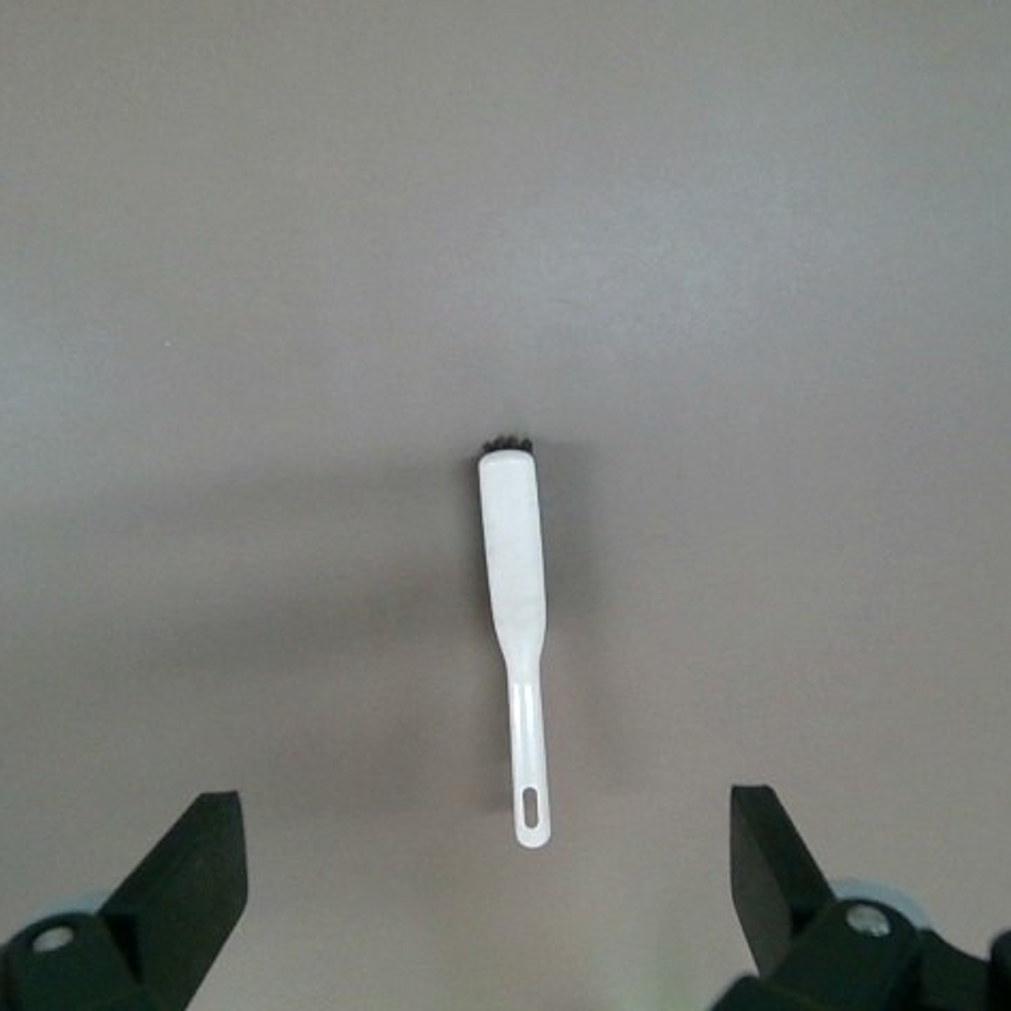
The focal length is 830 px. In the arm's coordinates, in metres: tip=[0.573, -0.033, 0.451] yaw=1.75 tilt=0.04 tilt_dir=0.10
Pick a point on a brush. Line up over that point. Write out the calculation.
Brush: pixel (517, 596)
Where the gripper would land: (523, 493)
Gap right in the picture ≈ -0.006 m
Gap up in the picture ≈ -0.074 m
Picture right, in the arm's axes = (cos(yaw), sin(yaw)) = (cos(1.75), sin(1.75)) = (-0.178, 0.984)
Picture up, in the arm's axes = (-sin(yaw), cos(yaw)) = (-0.984, -0.178)
Move = gap right * picture right + gap up * picture up = -0.006 * (-0.178, 0.984) + (-0.074) * (-0.984, -0.178) = (0.074, 0.007) m
Target = tip + move = (0.573, -0.033) + (0.074, 0.007) = (0.647, -0.026) m
Distance to move = sqrt(0.074^2 + 0.007^2) = 0.074 m
Lined up to begin with (within 0.02 m)? 0.074 >= 0.02, so no
